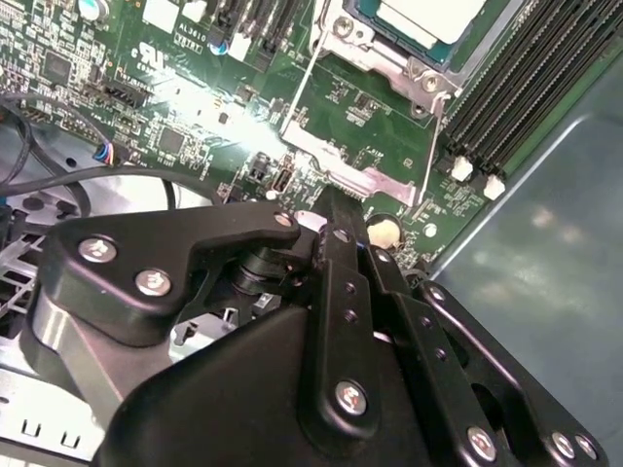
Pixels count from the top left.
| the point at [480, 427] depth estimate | 72 millimeters |
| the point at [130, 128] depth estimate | 193 millimeters |
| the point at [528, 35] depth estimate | 167 millimeters |
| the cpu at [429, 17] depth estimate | 158 millimeters |
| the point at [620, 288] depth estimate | 131 millimeters |
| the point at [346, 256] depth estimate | 120 millimeters |
